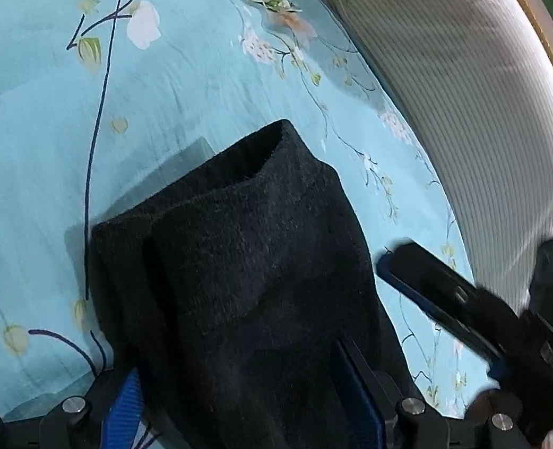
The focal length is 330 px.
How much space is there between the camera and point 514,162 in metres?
0.480

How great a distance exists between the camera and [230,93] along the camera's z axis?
193 mm

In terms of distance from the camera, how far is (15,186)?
0.076m

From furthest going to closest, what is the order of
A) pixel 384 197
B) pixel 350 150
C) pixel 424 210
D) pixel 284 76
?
pixel 424 210 > pixel 384 197 > pixel 350 150 > pixel 284 76

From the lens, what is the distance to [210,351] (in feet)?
0.290

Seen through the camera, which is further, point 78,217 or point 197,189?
point 197,189

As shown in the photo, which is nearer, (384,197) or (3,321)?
(3,321)

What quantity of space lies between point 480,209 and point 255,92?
1.737 ft

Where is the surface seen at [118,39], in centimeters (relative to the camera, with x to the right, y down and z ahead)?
(-7.2, -9.0, 12.4)

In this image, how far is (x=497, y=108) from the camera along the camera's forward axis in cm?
45.0

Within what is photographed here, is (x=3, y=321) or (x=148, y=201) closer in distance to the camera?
(x=3, y=321)

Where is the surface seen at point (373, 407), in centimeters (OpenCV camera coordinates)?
(2.8, 4.9, 7.7)

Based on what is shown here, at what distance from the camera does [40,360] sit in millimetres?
68

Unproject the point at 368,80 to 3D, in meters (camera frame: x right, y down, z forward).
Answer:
(0.148, -0.228, 0.467)

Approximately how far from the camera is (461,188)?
0.547 meters

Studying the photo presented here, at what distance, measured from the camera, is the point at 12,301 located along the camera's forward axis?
0.067 metres

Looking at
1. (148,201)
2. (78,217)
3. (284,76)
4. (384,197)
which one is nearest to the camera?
(78,217)

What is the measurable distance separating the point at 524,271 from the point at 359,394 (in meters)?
0.719

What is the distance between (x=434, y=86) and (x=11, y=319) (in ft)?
1.974

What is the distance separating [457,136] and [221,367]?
575 mm

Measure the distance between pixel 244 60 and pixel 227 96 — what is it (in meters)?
0.056

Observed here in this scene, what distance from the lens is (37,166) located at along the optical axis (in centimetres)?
8.4

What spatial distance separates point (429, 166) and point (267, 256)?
0.503m
